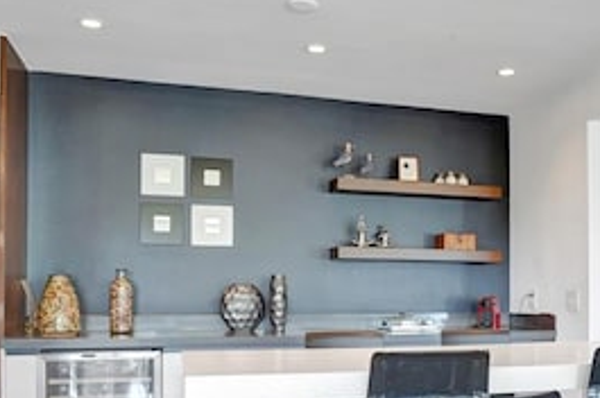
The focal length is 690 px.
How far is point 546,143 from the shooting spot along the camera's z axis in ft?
15.1

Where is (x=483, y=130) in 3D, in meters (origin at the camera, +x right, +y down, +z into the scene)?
(1.42, -0.52, 5.20)

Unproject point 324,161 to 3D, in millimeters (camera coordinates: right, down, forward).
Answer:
(201, -245, 4935)

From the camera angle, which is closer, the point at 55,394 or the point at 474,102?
the point at 55,394

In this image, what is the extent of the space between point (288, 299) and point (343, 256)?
48 cm

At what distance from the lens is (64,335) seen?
4.00 meters

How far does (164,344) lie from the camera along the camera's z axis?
3850mm

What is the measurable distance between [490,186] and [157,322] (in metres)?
2.55

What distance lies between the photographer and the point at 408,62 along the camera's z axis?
412 cm

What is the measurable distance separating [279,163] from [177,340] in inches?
60.4

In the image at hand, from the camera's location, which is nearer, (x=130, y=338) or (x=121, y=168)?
(x=130, y=338)

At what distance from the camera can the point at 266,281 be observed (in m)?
4.76

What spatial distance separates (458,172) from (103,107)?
2470 millimetres

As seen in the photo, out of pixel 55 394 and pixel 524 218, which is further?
pixel 524 218

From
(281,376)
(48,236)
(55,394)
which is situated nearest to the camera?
(281,376)

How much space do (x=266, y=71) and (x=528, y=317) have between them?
95.0 inches

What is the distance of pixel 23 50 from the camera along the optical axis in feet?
13.9

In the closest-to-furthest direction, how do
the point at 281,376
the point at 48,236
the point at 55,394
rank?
the point at 281,376 → the point at 55,394 → the point at 48,236

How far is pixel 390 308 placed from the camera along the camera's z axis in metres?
4.89

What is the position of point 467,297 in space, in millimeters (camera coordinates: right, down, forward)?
(1278, 749, 5023)

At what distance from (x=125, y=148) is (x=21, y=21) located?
110cm

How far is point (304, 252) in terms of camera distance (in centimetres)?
484

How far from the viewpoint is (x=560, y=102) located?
447 centimetres
